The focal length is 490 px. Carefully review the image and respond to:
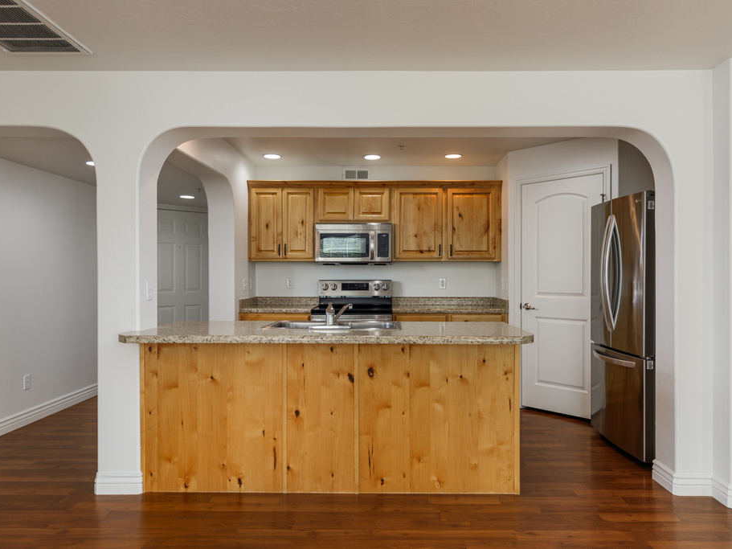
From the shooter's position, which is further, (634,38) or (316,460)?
(316,460)

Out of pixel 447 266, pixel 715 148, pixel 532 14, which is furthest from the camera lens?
pixel 447 266

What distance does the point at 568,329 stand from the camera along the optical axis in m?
4.25

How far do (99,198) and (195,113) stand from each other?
0.73m

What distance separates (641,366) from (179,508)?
9.38 feet

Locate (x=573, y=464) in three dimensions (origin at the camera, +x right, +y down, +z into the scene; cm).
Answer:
(135, 124, 318)

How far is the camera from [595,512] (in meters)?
2.51

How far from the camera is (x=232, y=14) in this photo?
2158mm

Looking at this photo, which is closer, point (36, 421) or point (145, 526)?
point (145, 526)

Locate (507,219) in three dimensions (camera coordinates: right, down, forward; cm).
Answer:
(137, -53, 471)

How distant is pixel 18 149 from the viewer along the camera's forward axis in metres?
3.83

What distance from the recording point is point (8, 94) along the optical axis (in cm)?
284

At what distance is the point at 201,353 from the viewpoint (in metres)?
2.83

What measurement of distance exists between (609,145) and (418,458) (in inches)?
115

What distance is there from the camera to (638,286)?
3094 millimetres

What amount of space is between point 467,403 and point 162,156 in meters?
2.34

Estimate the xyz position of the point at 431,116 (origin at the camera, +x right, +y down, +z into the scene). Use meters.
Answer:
(0.37, -0.89, 2.78)

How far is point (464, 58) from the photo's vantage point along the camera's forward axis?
2585mm

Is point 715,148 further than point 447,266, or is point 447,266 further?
point 447,266

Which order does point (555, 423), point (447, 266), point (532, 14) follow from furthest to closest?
point (447, 266)
point (555, 423)
point (532, 14)

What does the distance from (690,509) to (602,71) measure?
7.90ft

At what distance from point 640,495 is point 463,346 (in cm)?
130

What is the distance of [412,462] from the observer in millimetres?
2755
